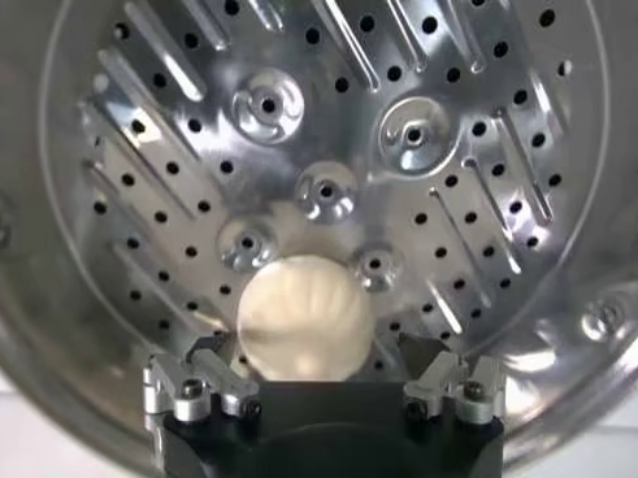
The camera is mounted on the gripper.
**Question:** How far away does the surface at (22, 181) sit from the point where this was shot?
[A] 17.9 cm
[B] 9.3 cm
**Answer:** [A]

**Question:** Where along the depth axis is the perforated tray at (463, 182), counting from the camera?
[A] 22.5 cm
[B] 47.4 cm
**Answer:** [A]

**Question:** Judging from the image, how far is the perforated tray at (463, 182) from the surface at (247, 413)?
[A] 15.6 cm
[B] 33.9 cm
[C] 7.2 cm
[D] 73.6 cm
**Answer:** [A]

